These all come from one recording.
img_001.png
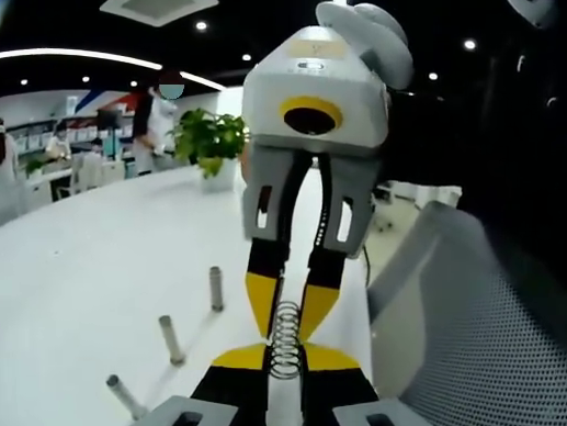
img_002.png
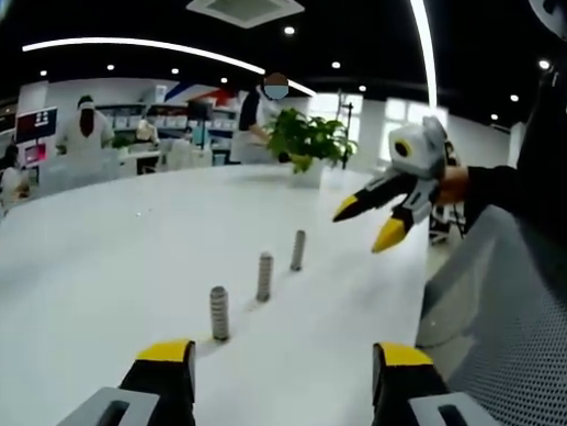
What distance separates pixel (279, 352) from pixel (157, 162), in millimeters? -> 3051
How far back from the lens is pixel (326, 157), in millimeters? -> 908
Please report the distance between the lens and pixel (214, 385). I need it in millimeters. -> 139
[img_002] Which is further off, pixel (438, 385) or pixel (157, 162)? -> pixel (157, 162)
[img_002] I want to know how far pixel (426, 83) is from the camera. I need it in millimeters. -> 3167
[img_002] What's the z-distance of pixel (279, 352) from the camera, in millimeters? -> 183
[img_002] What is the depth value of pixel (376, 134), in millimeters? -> 4228
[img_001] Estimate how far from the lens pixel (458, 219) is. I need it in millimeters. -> 211
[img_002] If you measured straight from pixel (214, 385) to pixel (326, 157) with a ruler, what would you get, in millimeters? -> 878
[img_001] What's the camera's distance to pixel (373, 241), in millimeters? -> 2492
